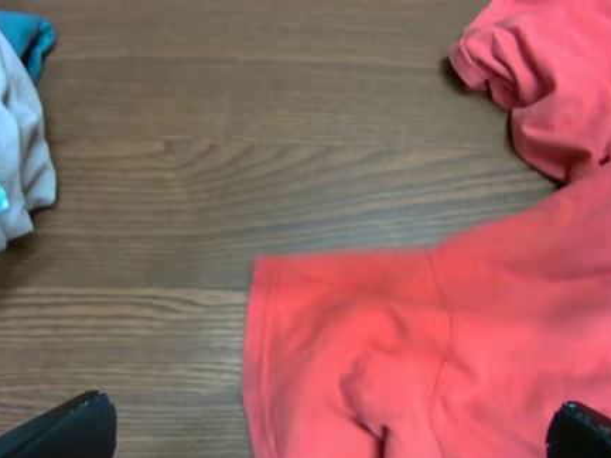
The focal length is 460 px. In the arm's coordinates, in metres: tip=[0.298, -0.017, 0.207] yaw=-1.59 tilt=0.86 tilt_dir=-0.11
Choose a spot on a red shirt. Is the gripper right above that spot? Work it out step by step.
Red shirt: at (603, 303)
Where the gripper would land: (298, 438)
Error right in the picture ~ 0.228 m
Error up in the picture ~ 0.097 m
Picture right, in the arm's axes = (cos(yaw), sin(yaw)) = (cos(-1.59), sin(-1.59)) = (-0.019, -1.000)
Picture up, in the arm's axes = (-sin(yaw), cos(yaw)) = (1.000, -0.019)
Move = error right * picture right + error up * picture up = 0.228 * (-0.019, -1.000) + 0.097 * (1.000, -0.019) = (0.093, -0.230) m
New position = tip + move = (0.298, -0.017) + (0.093, -0.230) = (0.391, -0.247) m
Distance to move = sqrt(0.093**2 + (-0.230)**2) = 0.248 m
Lined up (within 0.02 m)? 0.248 >= 0.02, so no
